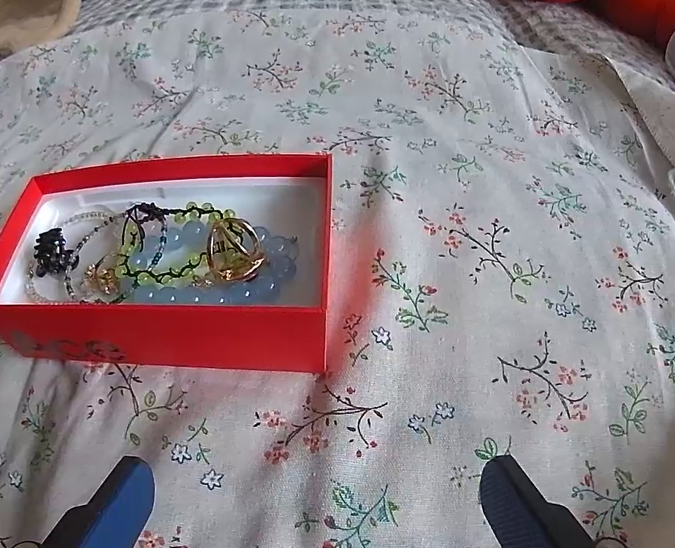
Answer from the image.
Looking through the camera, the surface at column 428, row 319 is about 22.2 cm away.
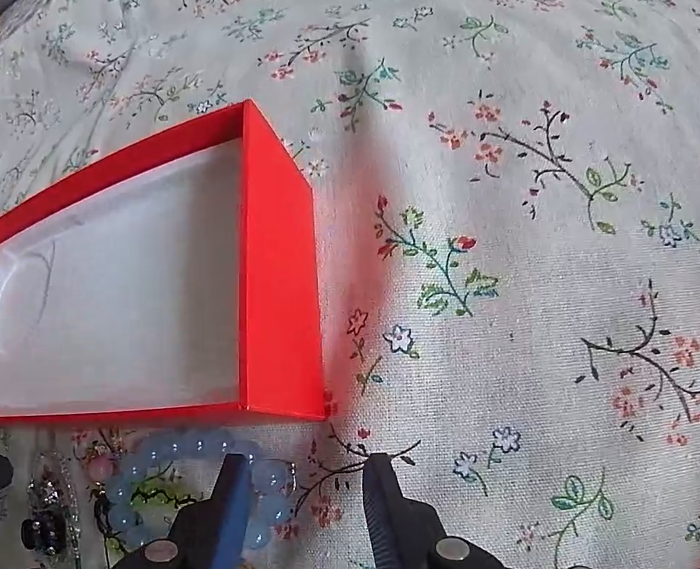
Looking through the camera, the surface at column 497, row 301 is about 14.1 cm away.
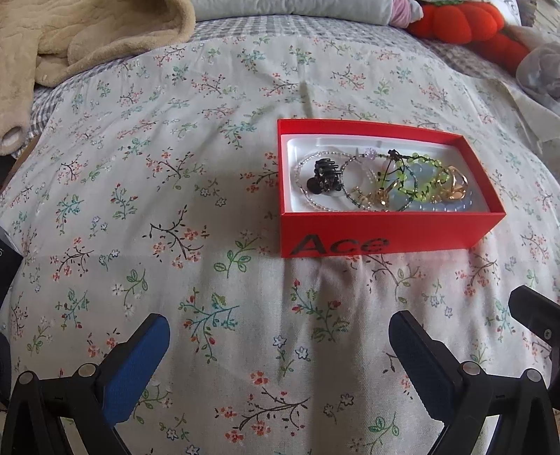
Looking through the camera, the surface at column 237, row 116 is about 29.1 cm away.
